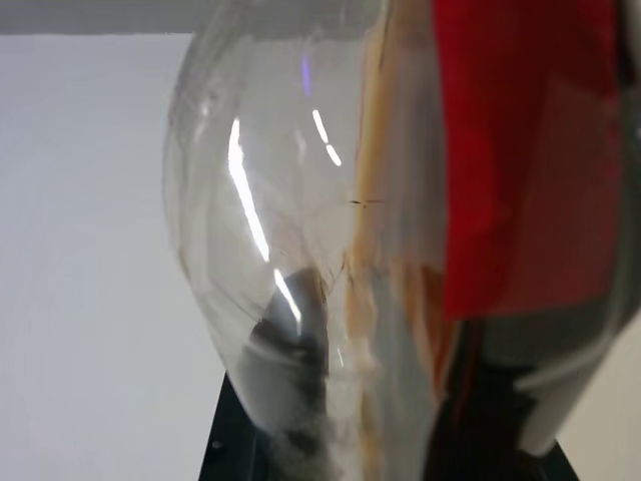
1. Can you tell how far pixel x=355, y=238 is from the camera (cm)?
18.6 centimeters
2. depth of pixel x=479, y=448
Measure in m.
0.064 meters
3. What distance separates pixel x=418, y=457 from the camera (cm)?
7.9 centimeters
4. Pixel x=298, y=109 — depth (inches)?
8.1 inches
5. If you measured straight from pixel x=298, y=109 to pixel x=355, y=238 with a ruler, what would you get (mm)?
76 millimeters
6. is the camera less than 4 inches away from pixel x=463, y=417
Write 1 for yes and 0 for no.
1
